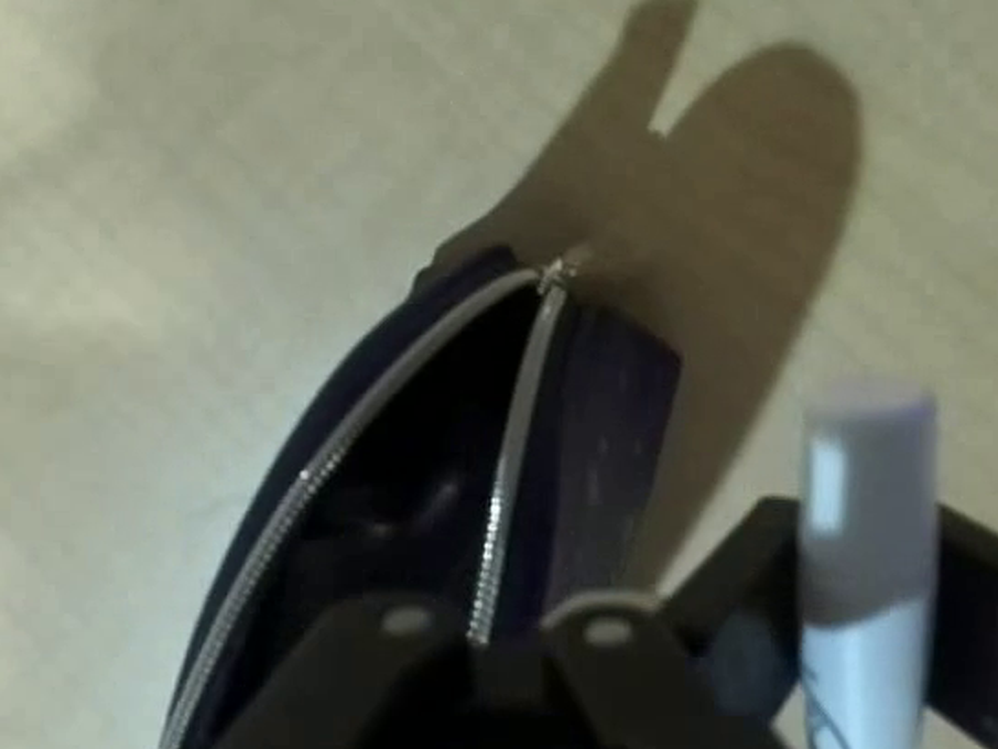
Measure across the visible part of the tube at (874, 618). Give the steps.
True span ≈ 1.6 cm
Edge pixels: (801, 618), (934, 618)
Apparent span = 934 − 801 = 133 px
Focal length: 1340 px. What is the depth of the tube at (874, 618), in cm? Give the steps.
Depth = focal length × true span / apparent span = 1340 × 1.6 / 133 = 16.1 cm
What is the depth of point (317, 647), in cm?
12.1
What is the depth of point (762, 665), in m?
0.150
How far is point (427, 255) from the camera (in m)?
0.299
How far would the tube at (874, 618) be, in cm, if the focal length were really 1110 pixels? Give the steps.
Depth = focal length × true span / apparent span = 1110 × 1.6 / 133 = 13.4 cm
